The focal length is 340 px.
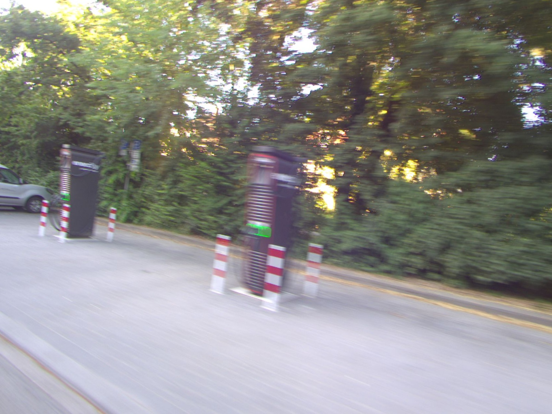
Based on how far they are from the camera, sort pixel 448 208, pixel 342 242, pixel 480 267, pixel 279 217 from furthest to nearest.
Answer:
pixel 342 242
pixel 448 208
pixel 480 267
pixel 279 217

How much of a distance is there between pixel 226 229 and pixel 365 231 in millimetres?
4682

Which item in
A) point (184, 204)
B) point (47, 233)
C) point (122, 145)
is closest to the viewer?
point (47, 233)

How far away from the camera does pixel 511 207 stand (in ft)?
21.8

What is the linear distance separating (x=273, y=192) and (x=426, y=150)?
4.57 meters

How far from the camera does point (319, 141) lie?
980 centimetres

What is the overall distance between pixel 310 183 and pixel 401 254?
11.2 feet

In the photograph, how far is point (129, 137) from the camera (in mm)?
13871

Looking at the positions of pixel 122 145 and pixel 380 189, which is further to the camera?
pixel 122 145

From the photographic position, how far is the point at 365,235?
334 inches

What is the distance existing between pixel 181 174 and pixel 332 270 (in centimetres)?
671

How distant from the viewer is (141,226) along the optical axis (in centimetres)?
1308

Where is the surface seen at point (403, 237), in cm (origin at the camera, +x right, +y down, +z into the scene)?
(304, 70, 796)

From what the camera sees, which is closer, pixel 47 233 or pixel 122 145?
pixel 47 233

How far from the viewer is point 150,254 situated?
8.40 meters

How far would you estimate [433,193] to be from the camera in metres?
9.41

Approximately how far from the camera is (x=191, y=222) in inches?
473

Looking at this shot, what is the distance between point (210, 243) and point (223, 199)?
4.74 feet

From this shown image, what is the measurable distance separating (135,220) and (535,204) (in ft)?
43.0

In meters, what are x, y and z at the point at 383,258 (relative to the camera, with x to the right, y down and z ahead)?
(3.07, 1.43, 9.58)

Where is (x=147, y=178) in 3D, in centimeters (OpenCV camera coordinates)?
(-500, -106, 1356)

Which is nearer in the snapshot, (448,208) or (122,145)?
(448,208)

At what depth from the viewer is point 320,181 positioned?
32.1ft
